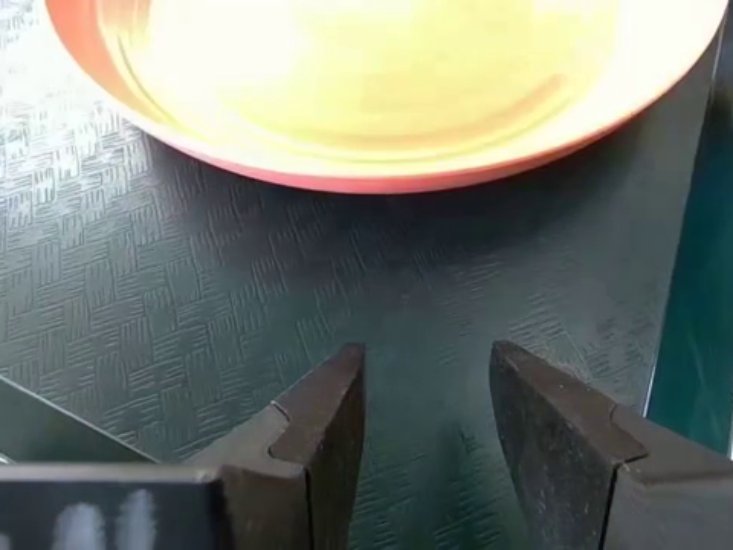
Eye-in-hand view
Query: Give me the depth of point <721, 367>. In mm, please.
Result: 133 millimetres
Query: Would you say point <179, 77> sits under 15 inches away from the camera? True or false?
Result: true
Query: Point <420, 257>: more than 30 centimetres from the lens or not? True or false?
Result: false
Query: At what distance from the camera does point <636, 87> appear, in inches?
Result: 6 inches
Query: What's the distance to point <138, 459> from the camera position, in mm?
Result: 129 millimetres
